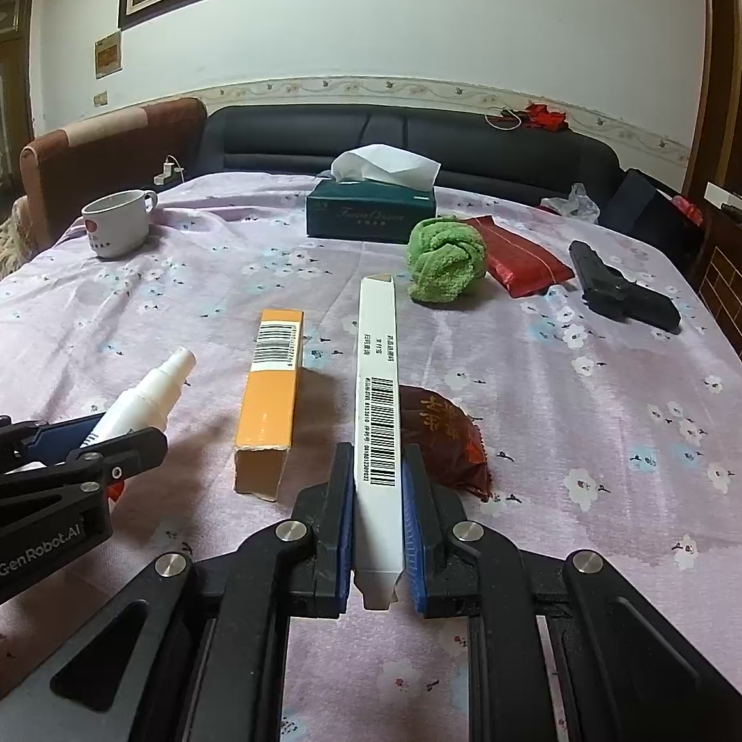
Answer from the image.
[request] Would the test x < width / 2 evaluate to true for the white mug? Answer in JSON.
[reply] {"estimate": "yes"}
[request] After img = np.flipud(img), which side of the red packet near column 518, row 260 is the white mug on, right or left? Answer in JSON.
[reply] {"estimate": "left"}
